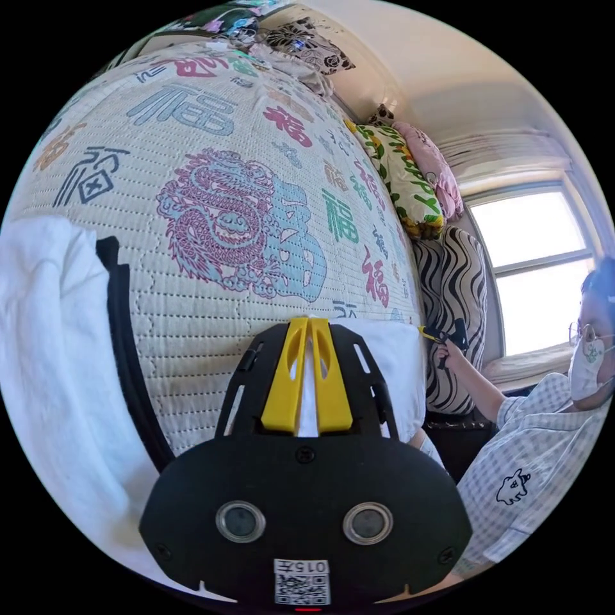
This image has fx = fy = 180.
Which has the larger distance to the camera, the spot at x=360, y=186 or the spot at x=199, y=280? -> The spot at x=360, y=186.
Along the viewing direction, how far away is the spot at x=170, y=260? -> 3.8 inches.
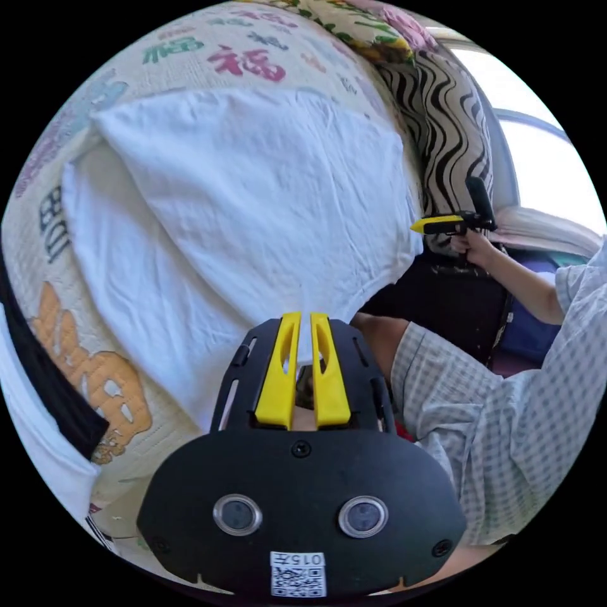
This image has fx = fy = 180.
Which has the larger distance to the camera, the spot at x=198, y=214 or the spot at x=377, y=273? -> The spot at x=377, y=273.
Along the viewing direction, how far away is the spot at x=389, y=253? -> 12.0 inches.
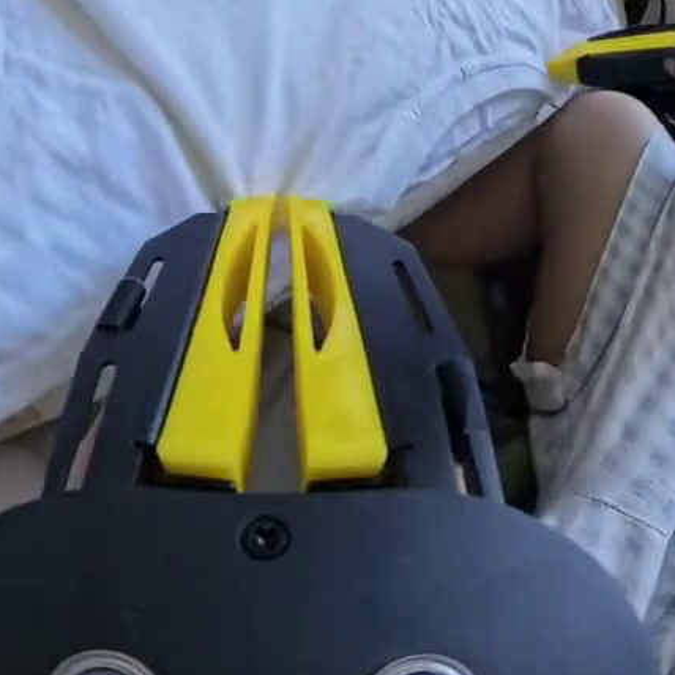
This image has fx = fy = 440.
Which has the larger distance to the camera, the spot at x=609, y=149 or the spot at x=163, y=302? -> The spot at x=609, y=149.
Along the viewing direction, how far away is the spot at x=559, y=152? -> 12.2 inches.
